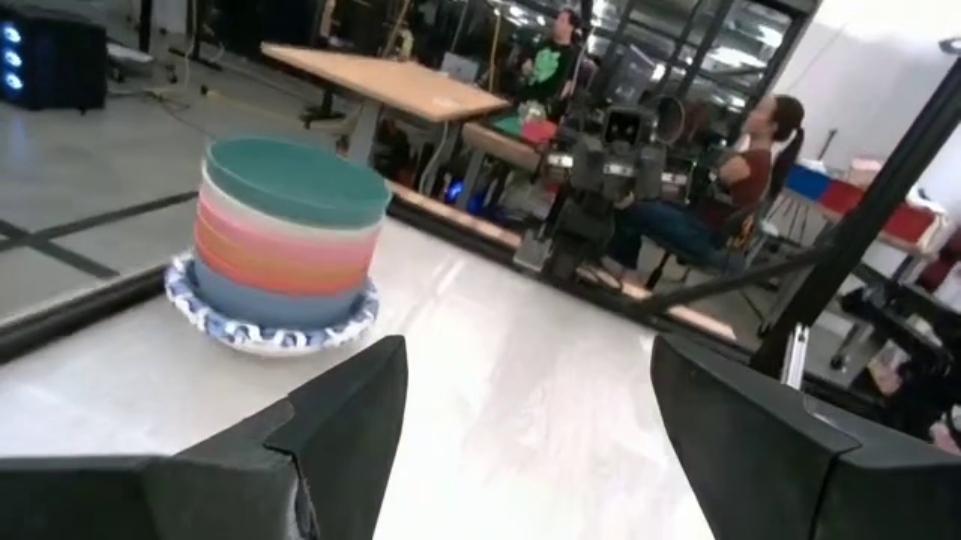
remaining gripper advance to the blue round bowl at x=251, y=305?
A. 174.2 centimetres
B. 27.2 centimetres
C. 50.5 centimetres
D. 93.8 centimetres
B
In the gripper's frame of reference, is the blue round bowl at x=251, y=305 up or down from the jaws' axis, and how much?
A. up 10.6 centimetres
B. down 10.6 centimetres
B
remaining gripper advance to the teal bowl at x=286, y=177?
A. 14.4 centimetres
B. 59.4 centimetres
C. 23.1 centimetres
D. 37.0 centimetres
D
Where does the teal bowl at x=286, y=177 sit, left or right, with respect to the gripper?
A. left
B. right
A
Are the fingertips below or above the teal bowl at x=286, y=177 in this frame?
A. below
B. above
A
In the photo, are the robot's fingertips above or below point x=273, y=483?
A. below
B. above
B
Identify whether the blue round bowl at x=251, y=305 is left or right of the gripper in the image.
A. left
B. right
A
